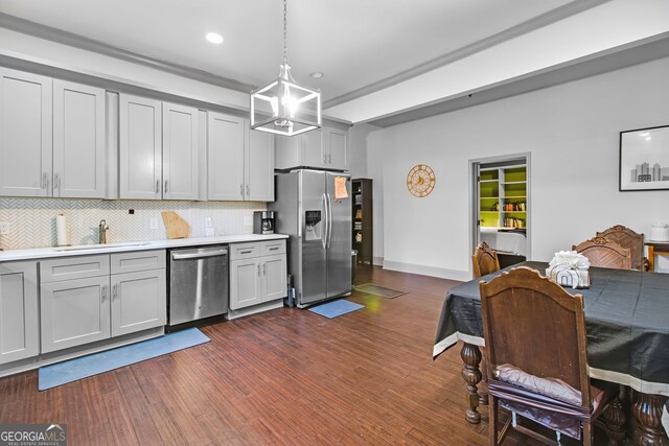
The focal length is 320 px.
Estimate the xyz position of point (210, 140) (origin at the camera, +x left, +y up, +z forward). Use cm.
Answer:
(151, 100, 394)

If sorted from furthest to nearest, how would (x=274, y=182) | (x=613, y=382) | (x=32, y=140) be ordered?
(x=274, y=182) > (x=32, y=140) > (x=613, y=382)

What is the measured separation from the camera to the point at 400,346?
10.2 feet

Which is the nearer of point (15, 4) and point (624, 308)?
point (624, 308)

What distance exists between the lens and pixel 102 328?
2.93 meters

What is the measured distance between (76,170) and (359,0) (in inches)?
121

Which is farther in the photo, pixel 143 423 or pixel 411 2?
pixel 411 2

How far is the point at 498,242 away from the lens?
6.25 meters

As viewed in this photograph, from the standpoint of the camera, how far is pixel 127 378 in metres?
2.51

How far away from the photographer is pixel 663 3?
2688 mm

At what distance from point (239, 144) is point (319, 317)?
2415 millimetres

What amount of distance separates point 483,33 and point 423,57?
73 centimetres

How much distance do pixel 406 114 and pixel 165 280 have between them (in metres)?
5.01

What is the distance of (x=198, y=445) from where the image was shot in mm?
1801

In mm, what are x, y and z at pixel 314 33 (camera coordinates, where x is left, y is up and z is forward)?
(219, 2033, 3479)

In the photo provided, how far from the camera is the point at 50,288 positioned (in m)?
2.67

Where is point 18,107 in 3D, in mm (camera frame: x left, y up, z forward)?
(2718, 997, 2783)

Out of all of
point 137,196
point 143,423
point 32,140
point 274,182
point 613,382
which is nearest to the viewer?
point 613,382

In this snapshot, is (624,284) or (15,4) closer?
(624,284)

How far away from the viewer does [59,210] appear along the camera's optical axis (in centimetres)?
325

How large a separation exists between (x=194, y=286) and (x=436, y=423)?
2690 millimetres

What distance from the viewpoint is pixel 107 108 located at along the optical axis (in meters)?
3.23

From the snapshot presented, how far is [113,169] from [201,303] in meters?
1.65
